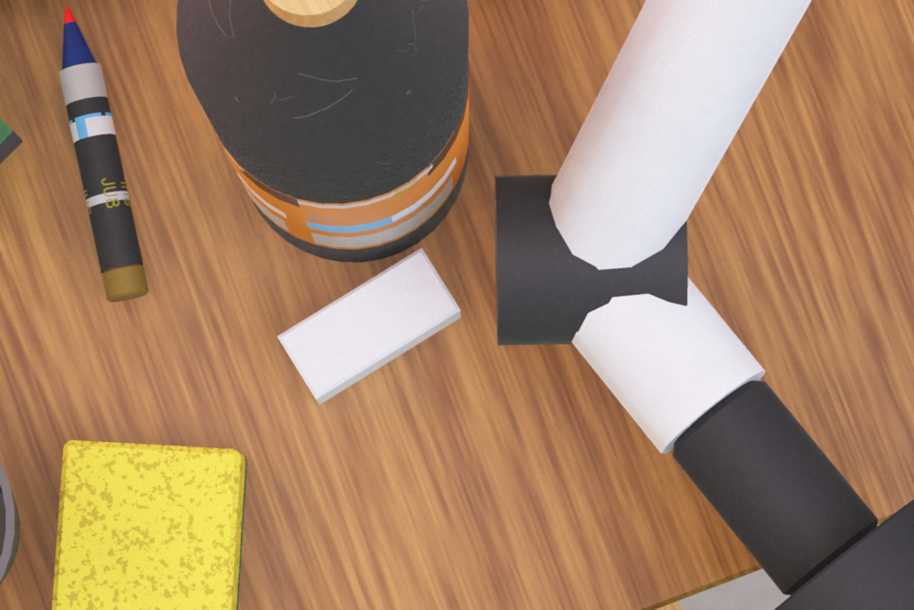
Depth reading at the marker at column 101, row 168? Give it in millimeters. 1045 mm.
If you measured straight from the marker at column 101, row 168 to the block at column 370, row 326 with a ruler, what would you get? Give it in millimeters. approx 120 mm
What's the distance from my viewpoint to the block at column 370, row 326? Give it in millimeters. Around 1025 mm.
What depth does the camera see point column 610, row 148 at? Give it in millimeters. That's 913 mm.
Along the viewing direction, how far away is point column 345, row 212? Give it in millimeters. The camera is 922 mm from point column 345, row 212.
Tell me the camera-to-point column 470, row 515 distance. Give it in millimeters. 1046 mm from the camera.
